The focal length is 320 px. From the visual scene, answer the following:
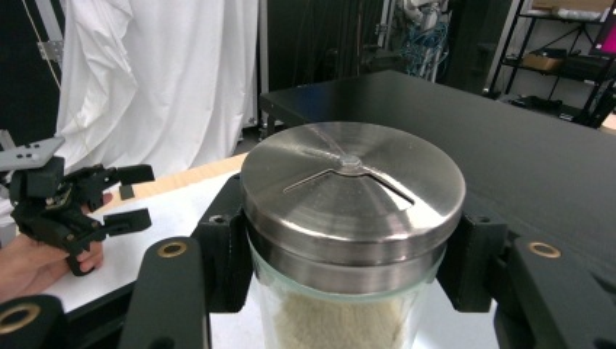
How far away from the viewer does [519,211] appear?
165mm

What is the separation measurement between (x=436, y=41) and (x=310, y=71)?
0.873 m

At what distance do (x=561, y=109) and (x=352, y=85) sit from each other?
9.649 feet

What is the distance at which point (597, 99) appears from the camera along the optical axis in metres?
2.226

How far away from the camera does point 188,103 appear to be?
5.407ft

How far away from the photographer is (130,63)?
1469 mm

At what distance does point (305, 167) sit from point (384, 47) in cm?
252.7

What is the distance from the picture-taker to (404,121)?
0.875ft

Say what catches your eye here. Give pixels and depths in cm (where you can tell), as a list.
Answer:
- glass jar (342, 290)
- brushed metal lid (352, 192): 7.4 cm

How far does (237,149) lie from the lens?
2028mm

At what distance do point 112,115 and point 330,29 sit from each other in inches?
53.44

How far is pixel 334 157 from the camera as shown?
0.086 meters

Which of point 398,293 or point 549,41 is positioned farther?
point 549,41

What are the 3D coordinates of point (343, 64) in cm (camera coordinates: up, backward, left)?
(45.9, -133.4, -15.1)

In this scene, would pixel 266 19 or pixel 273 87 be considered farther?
pixel 273 87

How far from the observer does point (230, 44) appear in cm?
164.5

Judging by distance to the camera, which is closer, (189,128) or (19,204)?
(19,204)

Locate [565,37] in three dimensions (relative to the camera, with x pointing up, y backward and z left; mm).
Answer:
(1070, -2460, -2025)
